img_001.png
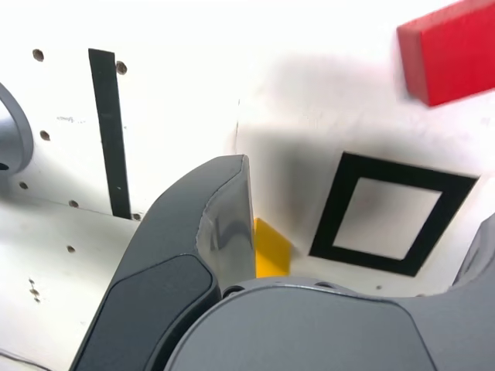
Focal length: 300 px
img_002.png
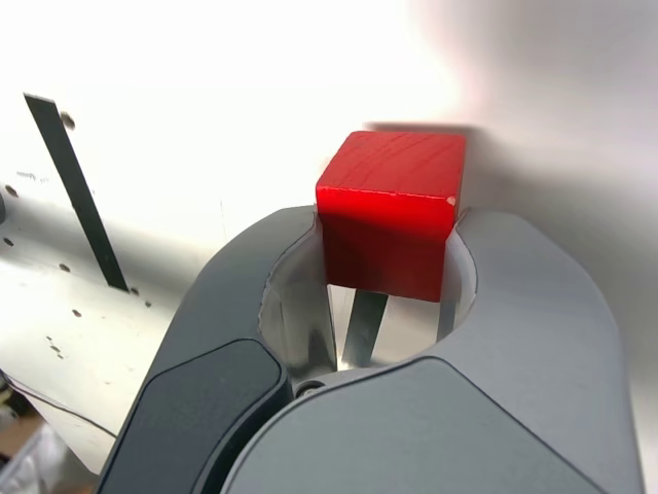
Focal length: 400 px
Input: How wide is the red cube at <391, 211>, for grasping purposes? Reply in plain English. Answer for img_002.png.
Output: 37 mm, roughly.
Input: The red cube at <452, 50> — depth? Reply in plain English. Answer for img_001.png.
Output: The camera is 141 mm from the red cube at <452, 50>.
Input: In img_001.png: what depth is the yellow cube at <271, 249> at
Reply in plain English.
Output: Its depth is about 252 mm.
